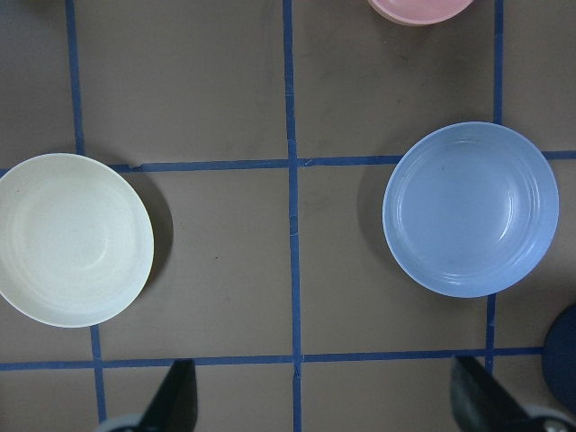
Which side of the fingers is the white plate @ (73, 238) on, and how far over (cm)? Reply in plain English.
Laterally, the white plate @ (73, 238) lies away from the gripper tips by 26.9 cm left.
Which way is the blue plate @ (469, 208), left or right of the gripper jaws? Reply in plain English.
To center on the blue plate @ (469, 208), the arm must translate right.
To point directly at the blue plate @ (469, 208), which way does the arm need to shift in the wrist camera view, upward or downward? Reply in plain English.
In the wrist camera frame, the gripper points at the blue plate @ (469, 208) by going up.
